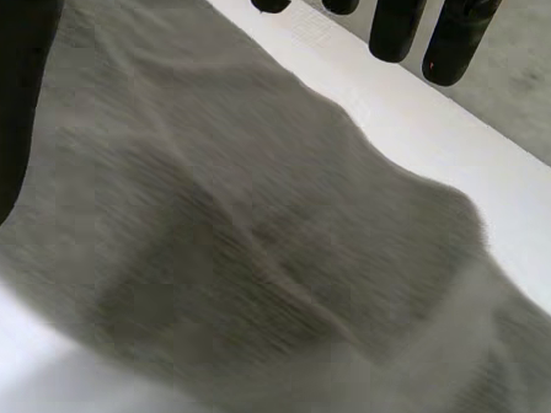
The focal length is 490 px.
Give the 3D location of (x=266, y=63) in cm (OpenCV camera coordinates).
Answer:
(-1.1, -17.0, 56.8)

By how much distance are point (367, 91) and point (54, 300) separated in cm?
42.4

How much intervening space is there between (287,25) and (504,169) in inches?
13.11

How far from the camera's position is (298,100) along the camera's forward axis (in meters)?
0.55

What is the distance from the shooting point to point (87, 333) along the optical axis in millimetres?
332

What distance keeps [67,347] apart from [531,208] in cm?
47.6

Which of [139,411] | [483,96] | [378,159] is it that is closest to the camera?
[139,411]

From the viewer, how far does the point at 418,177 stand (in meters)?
0.52

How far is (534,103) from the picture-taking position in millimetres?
618

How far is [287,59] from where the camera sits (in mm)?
579

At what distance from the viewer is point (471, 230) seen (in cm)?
49.2

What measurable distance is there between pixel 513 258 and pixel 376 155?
0.16m

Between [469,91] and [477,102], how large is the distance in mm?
19

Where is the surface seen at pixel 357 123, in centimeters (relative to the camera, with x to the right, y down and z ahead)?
(8.9, -9.1, 53.3)

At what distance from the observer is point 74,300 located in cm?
34.2

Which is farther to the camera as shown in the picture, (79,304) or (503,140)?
(503,140)

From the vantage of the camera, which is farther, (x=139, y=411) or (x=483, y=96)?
(x=483, y=96)

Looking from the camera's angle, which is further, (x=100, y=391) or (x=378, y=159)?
(x=378, y=159)

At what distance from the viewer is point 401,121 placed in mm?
571

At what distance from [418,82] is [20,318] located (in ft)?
1.85

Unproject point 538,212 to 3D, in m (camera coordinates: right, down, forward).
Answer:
(0.281, 0.005, 0.533)

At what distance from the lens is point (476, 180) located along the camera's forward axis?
0.53 metres

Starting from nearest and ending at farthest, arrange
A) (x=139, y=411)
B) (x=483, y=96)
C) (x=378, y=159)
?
(x=139, y=411), (x=378, y=159), (x=483, y=96)
